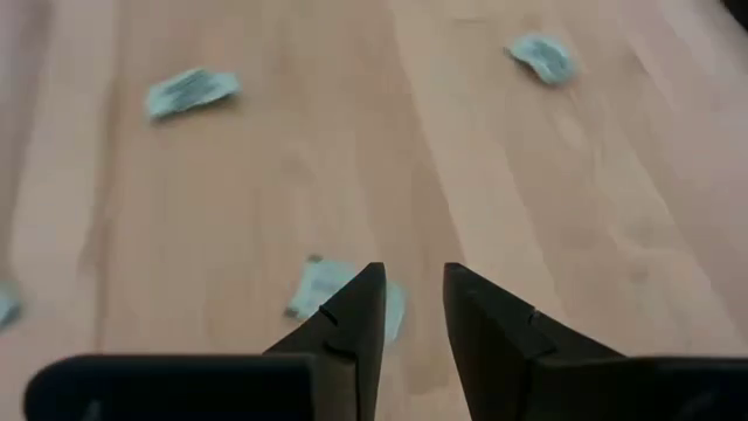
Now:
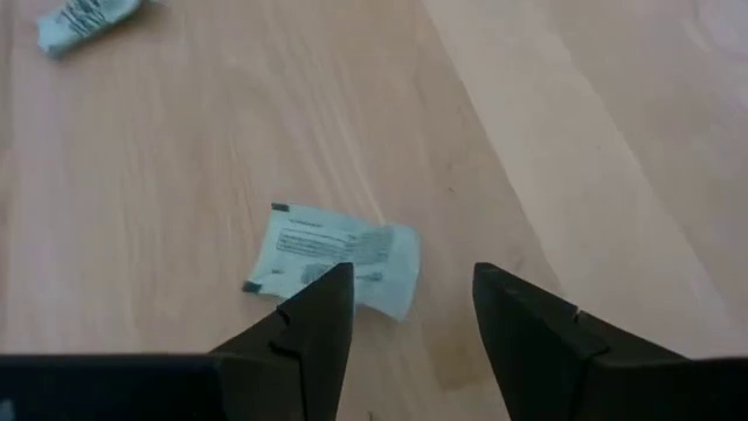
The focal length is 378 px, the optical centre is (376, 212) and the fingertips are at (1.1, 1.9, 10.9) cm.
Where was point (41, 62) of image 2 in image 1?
[145, 123]
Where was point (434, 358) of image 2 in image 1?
[407, 372]
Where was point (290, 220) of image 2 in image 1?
[320, 269]
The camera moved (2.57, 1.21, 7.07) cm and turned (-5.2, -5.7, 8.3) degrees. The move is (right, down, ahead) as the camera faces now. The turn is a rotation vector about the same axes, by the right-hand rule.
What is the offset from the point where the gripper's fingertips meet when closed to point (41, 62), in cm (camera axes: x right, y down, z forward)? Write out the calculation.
Same point in image 1: (145, 123)
Lens distortion: small
Corrected for the turn = (145, 123) rotated by (5.2, 5.7, -8.3) degrees = (177, 123)
Parallax in x = 177 − 41 = 136 px
Pixels from centre = 177 − 376 = -199 px
Depth = (focal length × move right − pixels from centre × move ahead) ÷ parallax = (378 × 2.57 − (-199) × 7.07) ÷ 136 = (971.46 − (-1406.93)) ÷ 136 = 2378.39 ÷ 136 = 17.5 cm
Right of the camera ≈ -15.7 cm
Down from the camera ≈ -7.0 cm
Offset = (right, down, depth) − fingertips = (-15.7, -7.0, 17.5) − (1.1, 1.9, 10.9) = (-16.8, -8.9, 6.6) cm
Would the fingertips close on that exact spot? no
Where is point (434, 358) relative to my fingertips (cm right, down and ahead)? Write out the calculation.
Same point in image 1: (407, 372)
Lens distortion: small
Corrected for the turn = (407, 372) rotated by (5.2, 5.7, -8.3) degrees = (464, 327)
Parallax in y = 327 − 358 = -31 px
Pixels from centre = 327 − 212 = 115 px
Depth = (focal length × move down − pixels from centre × move ahead) ÷ parallax = (378 × 1.21 − 115 × 7.07) ÷ (-31) = (457.38 − 813.05) ÷ (-31) = -355.67 ÷ (-31) = 11.5 cm
Right of the camera = (x − centre x) × depth ÷ focal length = (434 − 376) × 11.5 ÷ 378 = 1.8 cm
Down from the camera = (y − centre y) × depth ÷ focal length = (358 − 212) × 11.5 ÷ 378 = 4.4 cm
Offset = (right, down, depth) − fingertips = (1.8, 4.4, 11.5) − (1.1, 1.9, 10.9) = (0.7, 2.5, 0.6) cm
Would the fingertips close on that exact spot? no
